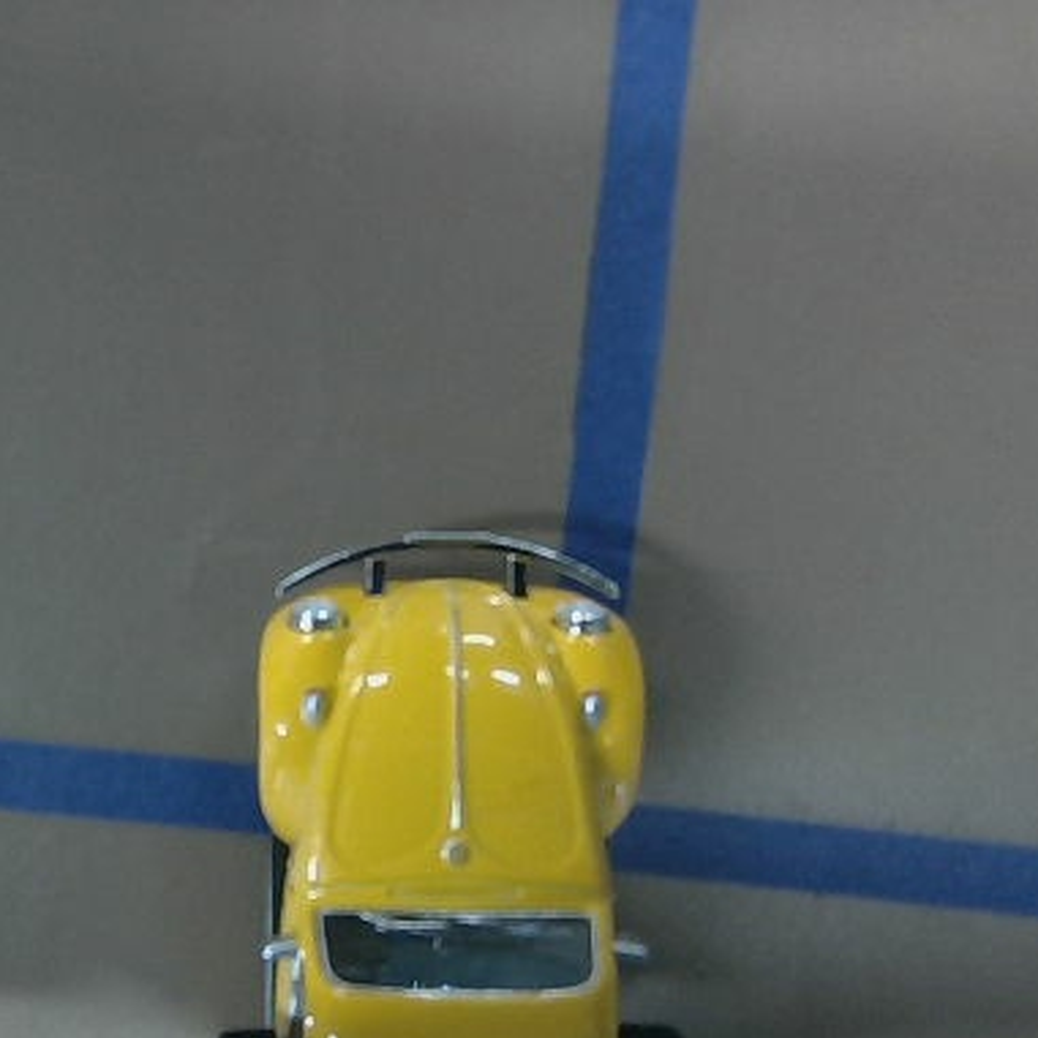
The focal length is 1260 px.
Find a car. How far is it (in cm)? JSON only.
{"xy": [450, 715], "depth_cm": 14.6}
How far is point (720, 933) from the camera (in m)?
0.180
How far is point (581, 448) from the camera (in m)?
0.176
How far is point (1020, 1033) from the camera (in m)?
0.181
